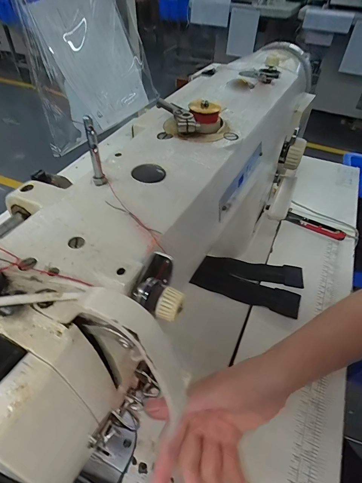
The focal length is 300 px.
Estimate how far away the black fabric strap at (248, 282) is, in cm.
40.1
